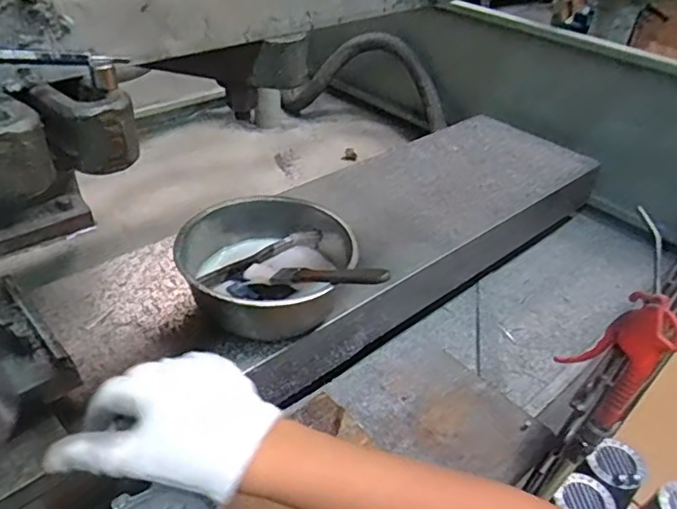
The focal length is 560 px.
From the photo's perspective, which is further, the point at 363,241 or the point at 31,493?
the point at 363,241

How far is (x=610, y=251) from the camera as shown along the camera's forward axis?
3.046 ft

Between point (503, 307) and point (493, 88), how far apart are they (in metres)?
0.510

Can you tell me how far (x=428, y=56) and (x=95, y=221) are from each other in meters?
0.739

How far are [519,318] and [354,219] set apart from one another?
28.0 centimetres

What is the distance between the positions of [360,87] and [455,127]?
372 millimetres

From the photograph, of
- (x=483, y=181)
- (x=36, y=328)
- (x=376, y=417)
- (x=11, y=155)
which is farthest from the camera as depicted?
(x=483, y=181)

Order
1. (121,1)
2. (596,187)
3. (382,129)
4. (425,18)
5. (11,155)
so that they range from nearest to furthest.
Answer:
(11,155) < (121,1) < (596,187) < (425,18) < (382,129)

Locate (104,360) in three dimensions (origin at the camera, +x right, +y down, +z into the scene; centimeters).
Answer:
(-23.3, 10.6, 55.5)

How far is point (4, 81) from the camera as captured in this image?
0.220 metres

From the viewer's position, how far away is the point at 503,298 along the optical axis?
2.787ft

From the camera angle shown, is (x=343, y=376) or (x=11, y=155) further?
(x=343, y=376)

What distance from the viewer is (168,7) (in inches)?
9.87

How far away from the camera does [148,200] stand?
1015 millimetres

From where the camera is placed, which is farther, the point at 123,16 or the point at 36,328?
the point at 36,328

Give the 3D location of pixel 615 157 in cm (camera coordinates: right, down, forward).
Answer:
(45.5, -15.8, 93.4)

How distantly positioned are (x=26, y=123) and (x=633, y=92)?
0.921m

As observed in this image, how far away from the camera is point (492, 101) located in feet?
3.818

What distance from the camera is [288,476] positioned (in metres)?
0.354

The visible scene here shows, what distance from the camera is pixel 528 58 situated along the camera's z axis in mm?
1014

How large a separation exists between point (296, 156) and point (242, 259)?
601 mm

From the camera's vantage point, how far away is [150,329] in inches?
23.31

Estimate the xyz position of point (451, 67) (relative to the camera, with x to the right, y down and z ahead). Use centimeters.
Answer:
(23.4, -38.6, 117.7)
